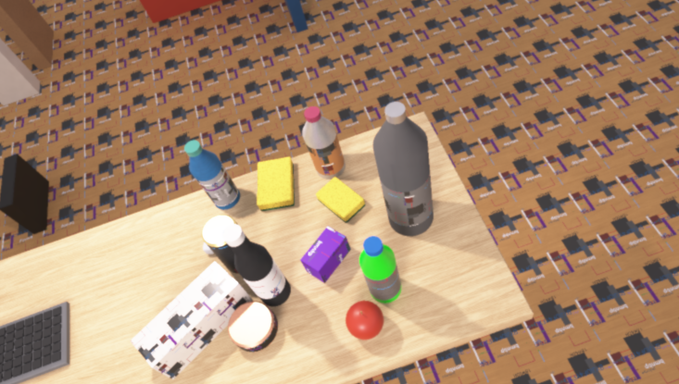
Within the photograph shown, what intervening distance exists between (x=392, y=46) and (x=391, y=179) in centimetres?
195.6

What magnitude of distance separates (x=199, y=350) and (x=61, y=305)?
0.32 meters

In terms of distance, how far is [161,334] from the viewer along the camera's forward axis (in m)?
0.90

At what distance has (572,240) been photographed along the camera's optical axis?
6.256 feet

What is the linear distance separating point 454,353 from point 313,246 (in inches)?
40.05

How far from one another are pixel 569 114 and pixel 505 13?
2.371ft

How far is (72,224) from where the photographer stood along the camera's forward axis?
2.40m

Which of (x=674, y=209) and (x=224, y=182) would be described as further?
(x=674, y=209)

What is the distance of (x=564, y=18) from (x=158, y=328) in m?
2.42

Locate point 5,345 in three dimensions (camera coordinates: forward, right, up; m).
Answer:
(1.019, -0.645, -0.297)

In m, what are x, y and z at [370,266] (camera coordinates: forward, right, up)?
(0.830, 0.049, -0.118)

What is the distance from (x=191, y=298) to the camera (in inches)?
36.41

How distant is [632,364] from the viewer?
163.9cm

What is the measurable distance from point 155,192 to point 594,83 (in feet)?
6.67

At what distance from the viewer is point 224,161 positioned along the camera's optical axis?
244.3 centimetres

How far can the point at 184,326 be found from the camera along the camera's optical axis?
897 millimetres

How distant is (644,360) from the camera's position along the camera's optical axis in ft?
5.38

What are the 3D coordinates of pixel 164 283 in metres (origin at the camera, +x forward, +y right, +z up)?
(1.045, -0.348, -0.183)

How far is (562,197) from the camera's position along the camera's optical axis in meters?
2.01
